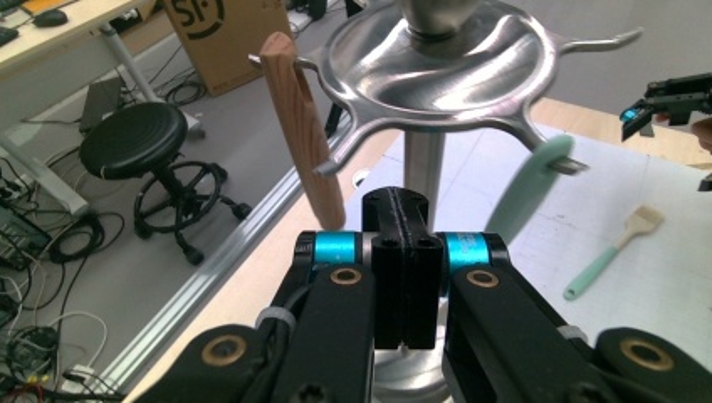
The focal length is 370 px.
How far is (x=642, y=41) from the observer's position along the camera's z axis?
1.766m

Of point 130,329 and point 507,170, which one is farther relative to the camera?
point 130,329

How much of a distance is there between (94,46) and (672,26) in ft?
8.867

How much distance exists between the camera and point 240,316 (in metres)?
0.493

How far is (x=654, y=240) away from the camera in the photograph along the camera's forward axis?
49.0cm

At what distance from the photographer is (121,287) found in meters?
1.267

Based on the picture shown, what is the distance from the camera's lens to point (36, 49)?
41.95 inches

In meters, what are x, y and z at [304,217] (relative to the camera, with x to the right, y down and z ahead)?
(-0.083, 0.026, 0.589)

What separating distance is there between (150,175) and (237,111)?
1.643 ft

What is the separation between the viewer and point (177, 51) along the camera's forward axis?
2.193 metres

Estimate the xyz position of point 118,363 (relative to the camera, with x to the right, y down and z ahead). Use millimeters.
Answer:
(-729, 497, 1107)

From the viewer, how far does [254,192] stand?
4.820 ft

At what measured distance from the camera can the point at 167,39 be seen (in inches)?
90.44

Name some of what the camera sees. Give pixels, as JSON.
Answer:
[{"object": "wooden handle", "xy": [303, 138]}]

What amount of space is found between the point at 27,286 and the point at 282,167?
1002 millimetres

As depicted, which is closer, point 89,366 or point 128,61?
point 89,366

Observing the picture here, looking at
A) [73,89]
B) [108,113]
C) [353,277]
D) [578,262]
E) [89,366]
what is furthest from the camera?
[108,113]

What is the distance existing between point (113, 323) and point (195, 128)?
34.10 inches
